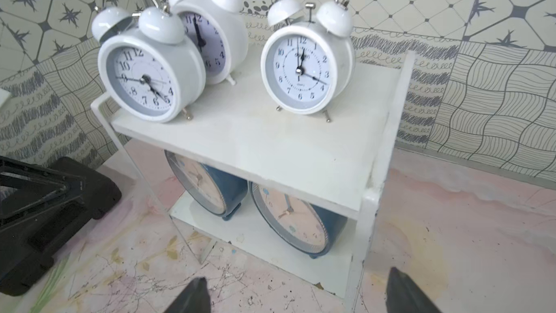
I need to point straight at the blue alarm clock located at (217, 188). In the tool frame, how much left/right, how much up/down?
left: 97 mm, down: 113 mm
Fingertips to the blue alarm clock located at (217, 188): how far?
~252 mm
